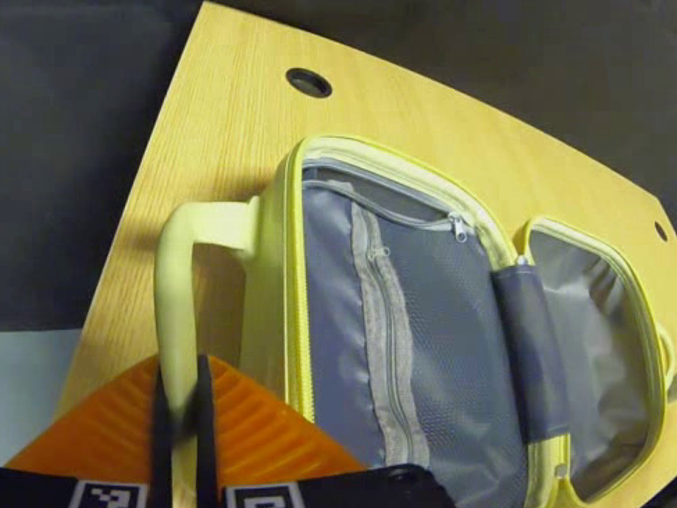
- The light wooden counter near (x=243, y=84) and the spot at pixel (x=466, y=267): which is further from the camera?
- the light wooden counter near (x=243, y=84)
- Depth of the spot at pixel (x=278, y=486) from the viewer? Report lengths in millimeters. A rough figure will do. Say it as you would aloud.
- seventy-seven millimetres
- Please tell me the depth of the spot at pixel (x=438, y=247) as seen from the camera. Report lengths in millimeters. A rough figure will do. Say it as you would aloud.
- three hundred fifty-four millimetres
